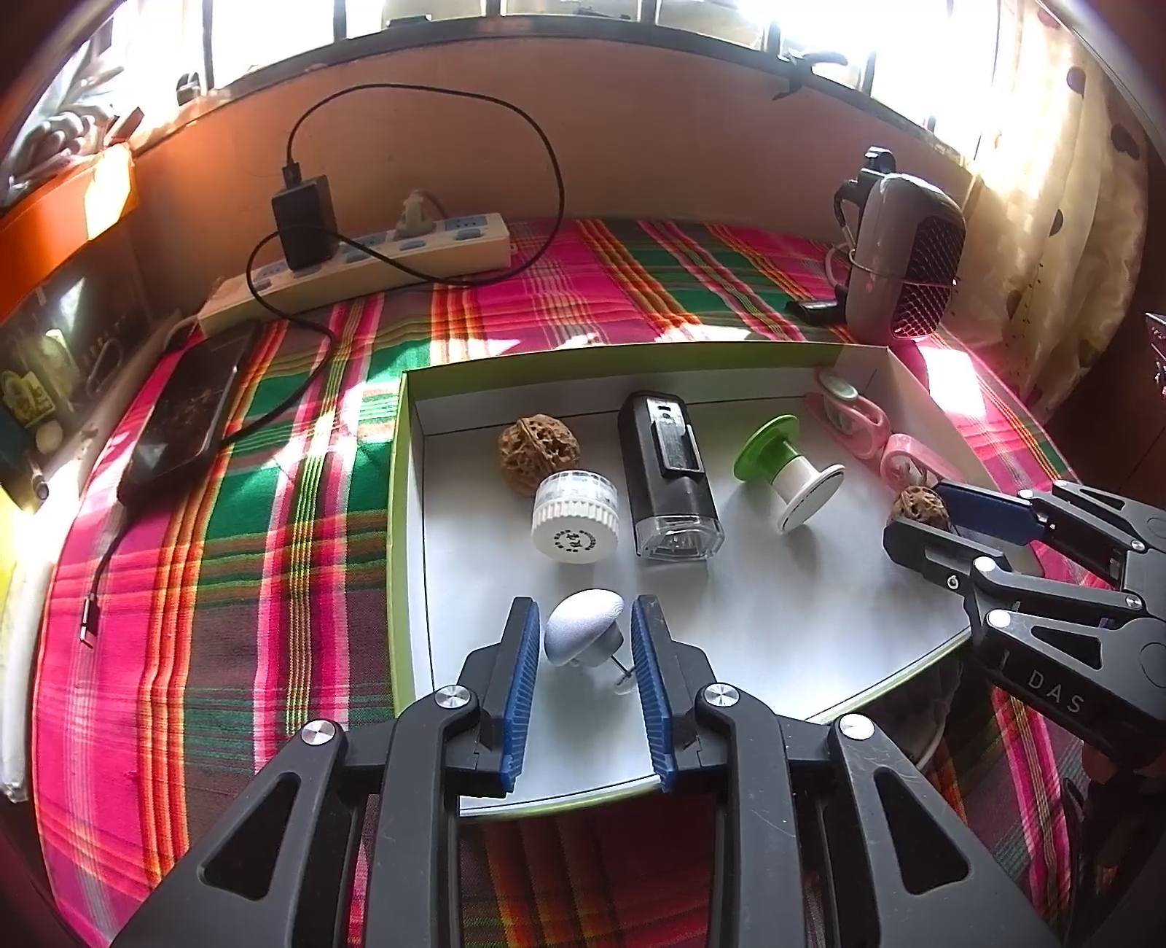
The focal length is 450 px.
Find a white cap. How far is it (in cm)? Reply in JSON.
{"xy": [576, 515], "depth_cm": 12.9}
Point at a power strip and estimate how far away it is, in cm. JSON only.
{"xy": [463, 245], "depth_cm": 27.2}
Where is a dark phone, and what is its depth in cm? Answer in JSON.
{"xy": [208, 370], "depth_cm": 20.3}
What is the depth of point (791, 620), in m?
0.14
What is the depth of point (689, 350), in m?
0.18
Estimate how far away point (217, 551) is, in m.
0.14
